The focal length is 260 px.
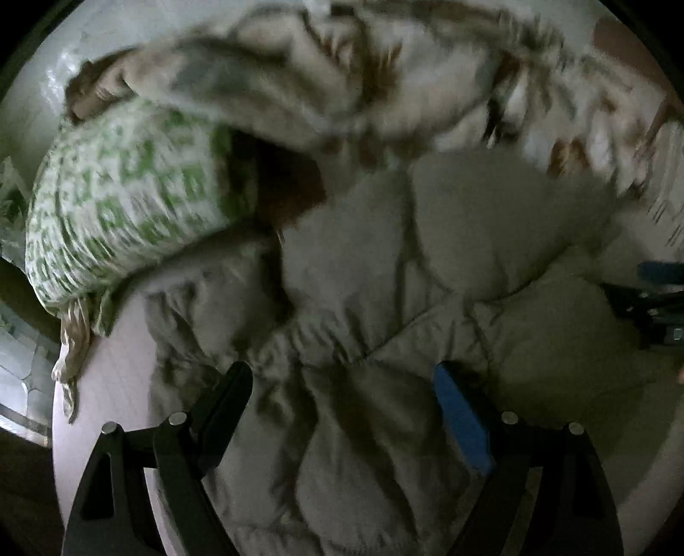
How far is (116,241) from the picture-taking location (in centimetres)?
19.3

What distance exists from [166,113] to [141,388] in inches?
12.54

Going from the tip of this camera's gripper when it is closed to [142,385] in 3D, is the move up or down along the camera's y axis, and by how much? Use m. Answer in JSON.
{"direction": "down", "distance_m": 0.082}

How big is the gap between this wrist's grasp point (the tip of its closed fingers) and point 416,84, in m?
0.33

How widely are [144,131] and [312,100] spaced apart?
19.8 centimetres

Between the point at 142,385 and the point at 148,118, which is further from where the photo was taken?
the point at 142,385

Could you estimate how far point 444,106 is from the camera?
243mm

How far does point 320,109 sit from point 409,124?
0.11 m

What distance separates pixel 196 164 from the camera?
0.720 ft

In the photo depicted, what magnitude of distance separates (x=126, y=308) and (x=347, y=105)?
41.9cm

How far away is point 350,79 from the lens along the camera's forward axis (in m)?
0.25

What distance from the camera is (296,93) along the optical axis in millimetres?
232

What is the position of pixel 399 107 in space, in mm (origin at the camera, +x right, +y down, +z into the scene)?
(73, -224, 260)

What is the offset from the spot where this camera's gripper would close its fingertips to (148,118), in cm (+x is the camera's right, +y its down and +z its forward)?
(-21.4, -22.7, 5.6)

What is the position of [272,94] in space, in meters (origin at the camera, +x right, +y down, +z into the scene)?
(-0.074, -0.216, 0.224)

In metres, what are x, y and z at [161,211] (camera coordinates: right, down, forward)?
(-0.190, -0.084, 0.224)

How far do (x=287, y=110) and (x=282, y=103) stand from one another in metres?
0.01

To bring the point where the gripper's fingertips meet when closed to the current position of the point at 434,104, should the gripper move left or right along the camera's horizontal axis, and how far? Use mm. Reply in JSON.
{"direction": "right", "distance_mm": 115}

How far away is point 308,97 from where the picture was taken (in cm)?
24.1

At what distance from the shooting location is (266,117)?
23.8 cm

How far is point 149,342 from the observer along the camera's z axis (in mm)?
270

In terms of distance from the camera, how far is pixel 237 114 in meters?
0.22

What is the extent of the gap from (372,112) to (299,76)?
0.10 metres

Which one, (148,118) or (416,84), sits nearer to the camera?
(148,118)
